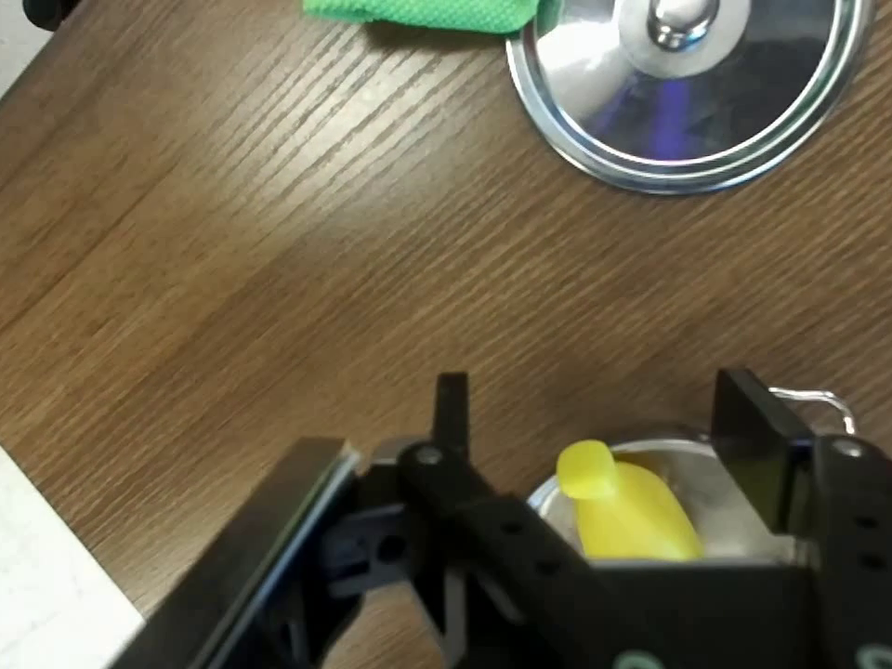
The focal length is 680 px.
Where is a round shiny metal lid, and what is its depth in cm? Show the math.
Position in the image: (676, 89)
Edge pixels: (520, 97), (836, 97)
Size in the image = 836 - 520 = 316 px
Real size ≈ 8.6 cm
Distance = focal length · real size / size in the image = 680 · 8.6 / 316 = 18.5 cm
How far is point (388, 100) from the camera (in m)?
0.21
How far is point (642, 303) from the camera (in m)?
0.20
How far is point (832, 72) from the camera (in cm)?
18.3
